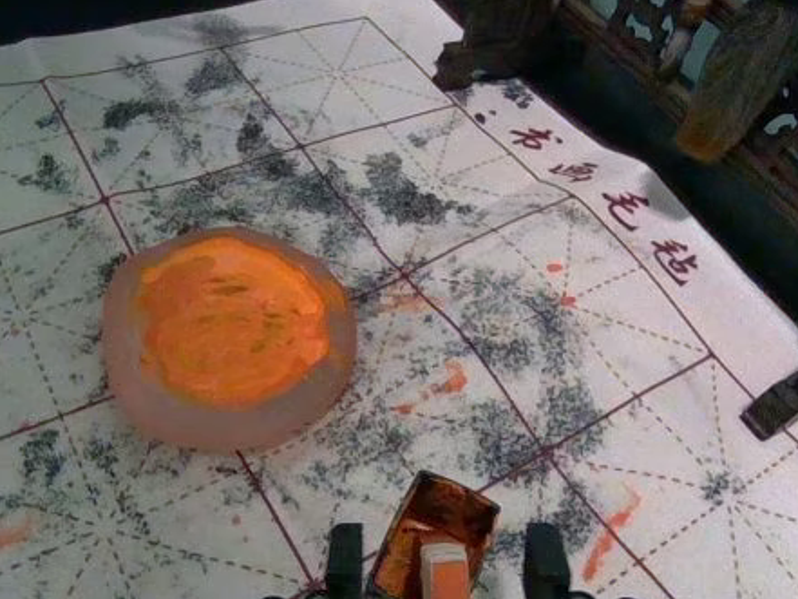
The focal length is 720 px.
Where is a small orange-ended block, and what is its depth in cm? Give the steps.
Pixel: (446, 596)
Opposite edges: (421, 586), (468, 584)
Apparent size = √((468 - 421)² + (586 - 584)²) = 47 px
Physical size ≈ 1.1 cm
Depth = focal length · physical size / apparent size = 720 · 1.1 / 47 = 16.9 cm
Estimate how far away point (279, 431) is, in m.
0.252
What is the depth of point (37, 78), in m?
0.364
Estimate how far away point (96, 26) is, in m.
0.401
